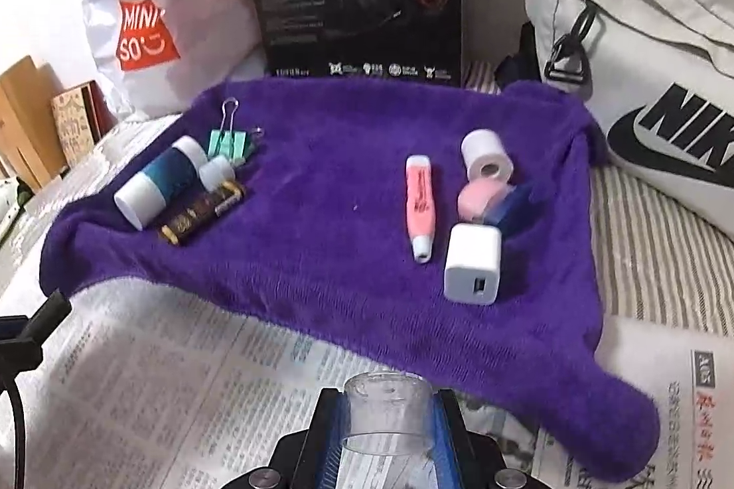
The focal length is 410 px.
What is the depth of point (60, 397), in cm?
19.0
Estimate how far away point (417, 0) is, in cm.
29.0
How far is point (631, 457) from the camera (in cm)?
13.4
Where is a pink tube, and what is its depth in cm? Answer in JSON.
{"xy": [417, 168], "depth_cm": 25.5}
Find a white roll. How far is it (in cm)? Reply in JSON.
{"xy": [484, 152], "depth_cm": 23.5}
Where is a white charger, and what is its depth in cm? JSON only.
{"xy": [472, 261], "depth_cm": 18.6}
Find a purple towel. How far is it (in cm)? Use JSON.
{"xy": [314, 255], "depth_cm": 23.2}
